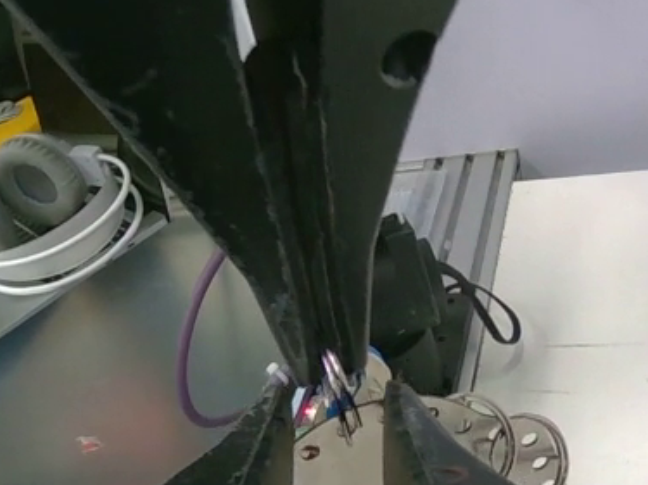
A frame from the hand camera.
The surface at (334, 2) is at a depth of 0.084 m.
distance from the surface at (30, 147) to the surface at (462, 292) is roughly 0.494 m
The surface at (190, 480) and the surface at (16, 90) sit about 2.880 m from each other.
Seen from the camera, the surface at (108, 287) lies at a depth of 0.714 m.
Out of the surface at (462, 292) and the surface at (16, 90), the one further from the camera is the surface at (16, 90).
